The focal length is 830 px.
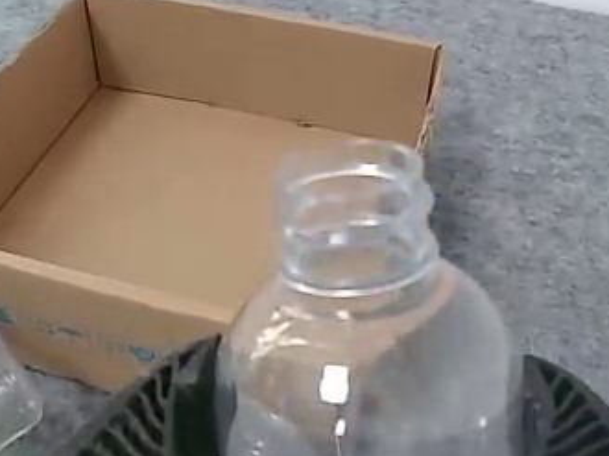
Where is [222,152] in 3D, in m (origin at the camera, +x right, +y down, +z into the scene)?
(-0.043, -0.039, 0.435)

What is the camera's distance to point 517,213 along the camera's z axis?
0.411 meters

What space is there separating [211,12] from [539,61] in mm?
209

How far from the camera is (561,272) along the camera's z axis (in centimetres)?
38.6

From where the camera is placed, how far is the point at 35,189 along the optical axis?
41.5cm

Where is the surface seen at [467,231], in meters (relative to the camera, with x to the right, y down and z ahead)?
(0.080, 0.002, 0.403)

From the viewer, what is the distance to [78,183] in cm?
41.9

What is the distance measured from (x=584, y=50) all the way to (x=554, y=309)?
0.687 ft

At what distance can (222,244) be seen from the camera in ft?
1.292

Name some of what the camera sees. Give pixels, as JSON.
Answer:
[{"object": "upright bottle", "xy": [353, 311]}]

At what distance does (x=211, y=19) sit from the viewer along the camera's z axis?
1.386 feet

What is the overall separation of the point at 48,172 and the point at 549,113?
274mm

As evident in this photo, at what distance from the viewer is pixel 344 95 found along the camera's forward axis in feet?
1.418

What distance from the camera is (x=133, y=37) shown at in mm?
445

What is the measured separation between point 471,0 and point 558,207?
0.631ft
